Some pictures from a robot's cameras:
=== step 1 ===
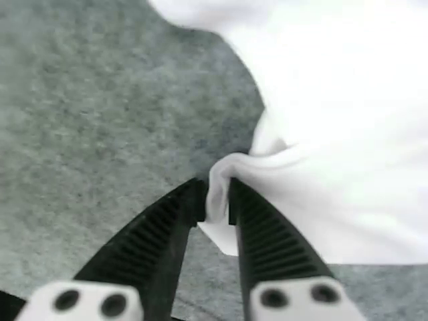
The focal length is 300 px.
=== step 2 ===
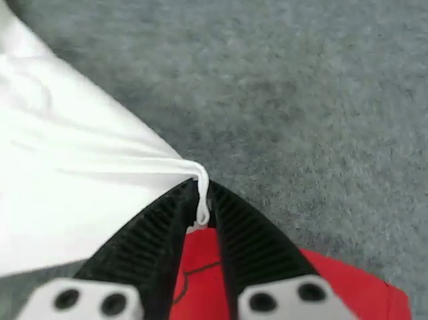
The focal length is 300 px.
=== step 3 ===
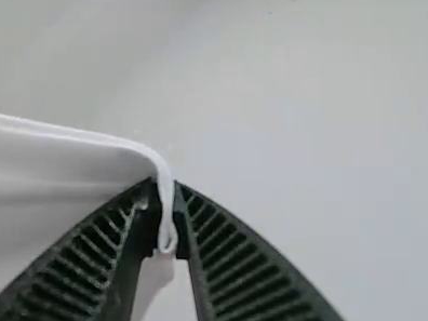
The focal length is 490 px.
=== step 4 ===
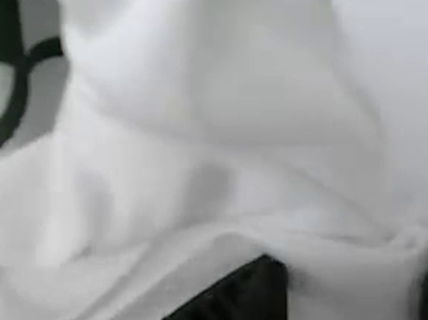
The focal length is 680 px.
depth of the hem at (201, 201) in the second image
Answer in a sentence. Measured from the camera, the hem at (201, 201) in the second image is 133 millimeters away.
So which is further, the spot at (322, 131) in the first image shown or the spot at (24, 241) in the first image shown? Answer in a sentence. Between the spot at (24, 241) in the first image shown and the spot at (322, 131) in the first image shown, the one that lies farther from the camera is the spot at (24, 241) in the first image shown.
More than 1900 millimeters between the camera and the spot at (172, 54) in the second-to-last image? Nope
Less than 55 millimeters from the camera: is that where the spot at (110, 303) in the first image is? Nope
